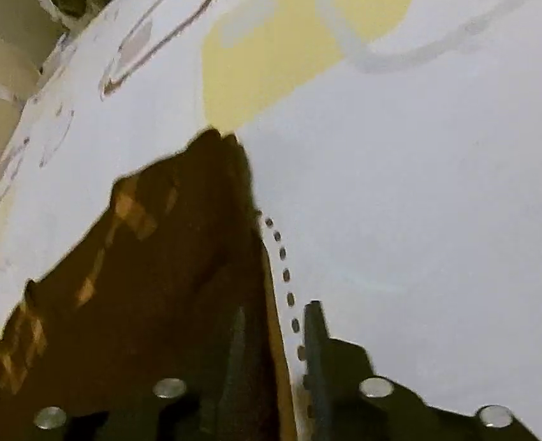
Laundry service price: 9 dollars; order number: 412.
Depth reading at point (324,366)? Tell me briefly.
Around 0.088 metres.
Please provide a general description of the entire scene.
The photo looks closely at a pale surface with yellow patches and thin curved markings, part of which is covered by a dark brown item with lighter patches. A row of small dark dots runs alongside the edge of the brown item. Dark gripper parts with round, light-coloured details appear along the bottom of the view.
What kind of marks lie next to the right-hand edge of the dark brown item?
A row of small dark dots
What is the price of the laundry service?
9 dollars
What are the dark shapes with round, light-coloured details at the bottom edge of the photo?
Parts of the gripper
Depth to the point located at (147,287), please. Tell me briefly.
0.215 metres or so.
